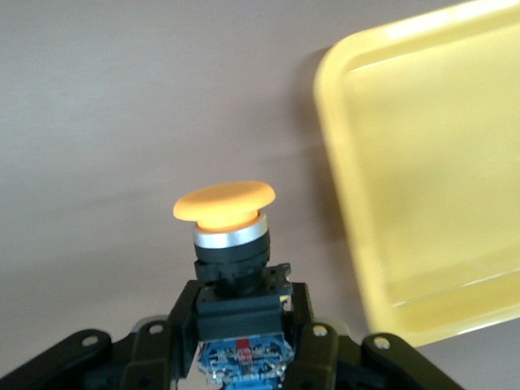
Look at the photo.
- Who's farther from the camera here, the yellow tray or the yellow button?
- the yellow tray
- Determine the length of the yellow button.
- 3.8 centimeters
- What's the distance between the yellow button at pixel <226, 207> and the yellow tray at pixel <438, 103>?
- 22.7 centimeters
